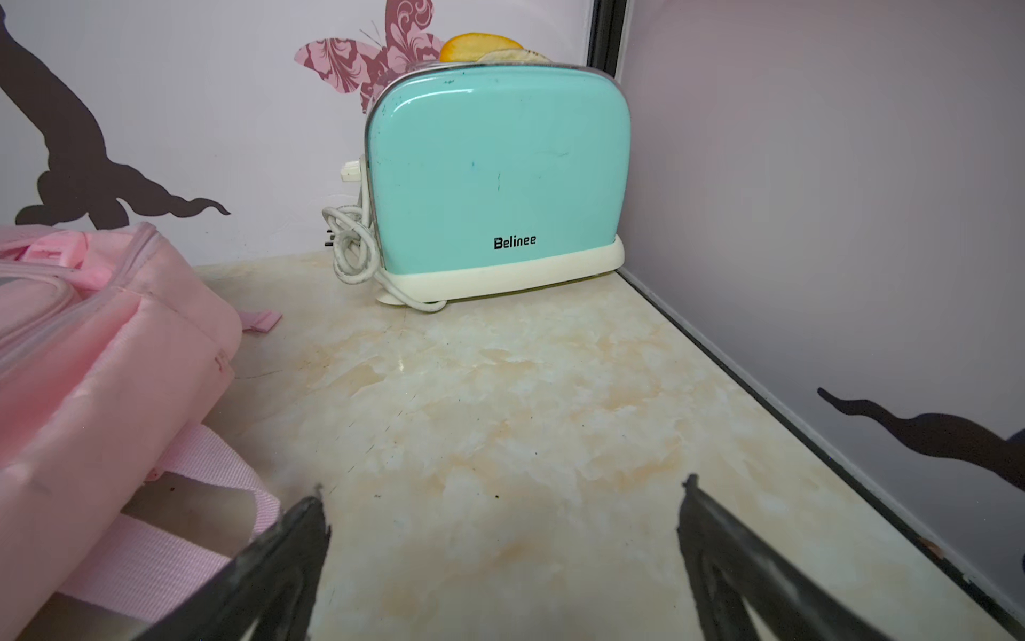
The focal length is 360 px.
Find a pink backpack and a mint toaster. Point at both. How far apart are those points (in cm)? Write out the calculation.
Pink backpack: at (119, 337), depth ≈ 15.1 cm
Mint toaster: at (493, 165), depth ≈ 31.7 cm
Gap across the image ≈ 20.1 cm
Depth gap = 31.7 − 15.1 = 16.6 cm
Straight-line distance = √(gap across the image² + depth gap²) = √(20.1² + 16.6²) = 26.1 cm
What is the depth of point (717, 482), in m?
0.226
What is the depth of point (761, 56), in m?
0.304
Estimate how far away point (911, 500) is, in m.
0.246
